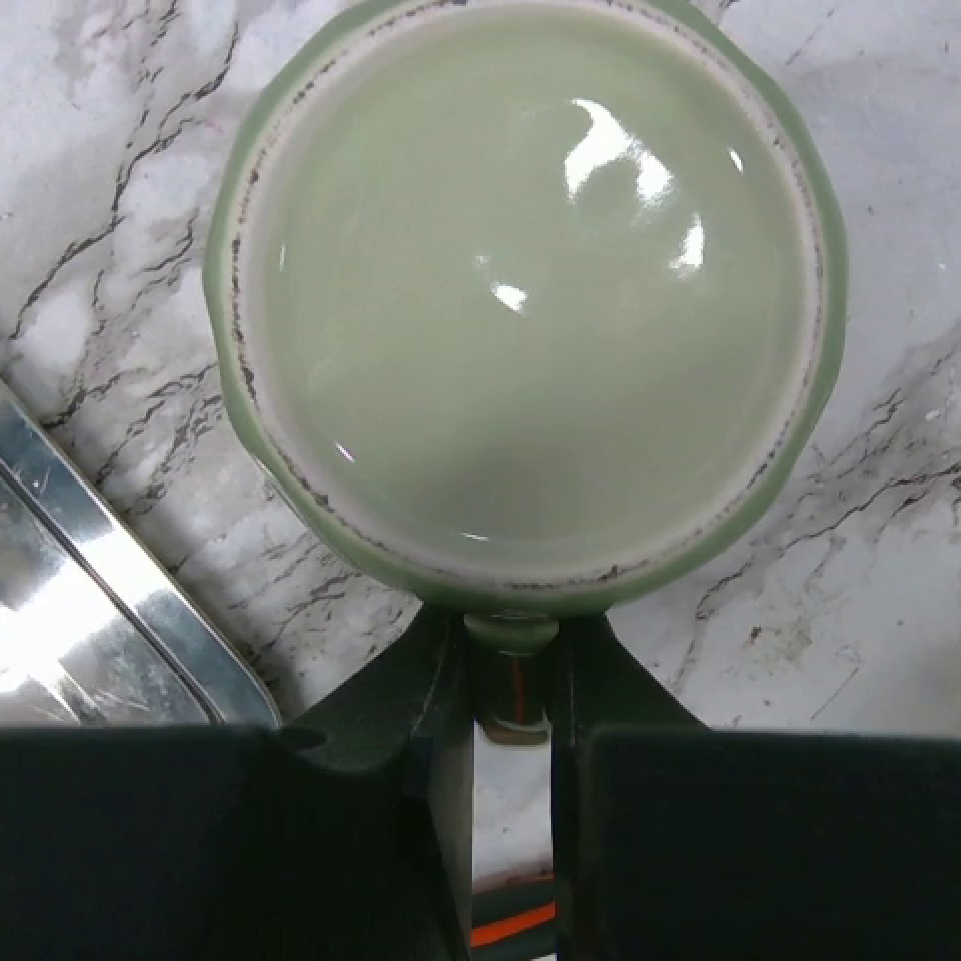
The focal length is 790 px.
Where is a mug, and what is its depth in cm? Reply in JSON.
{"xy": [525, 269], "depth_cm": 9.3}
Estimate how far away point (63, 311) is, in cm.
17.5
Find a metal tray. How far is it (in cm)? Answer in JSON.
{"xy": [45, 615], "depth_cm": 18.6}
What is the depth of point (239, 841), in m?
0.04
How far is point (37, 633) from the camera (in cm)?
18.6
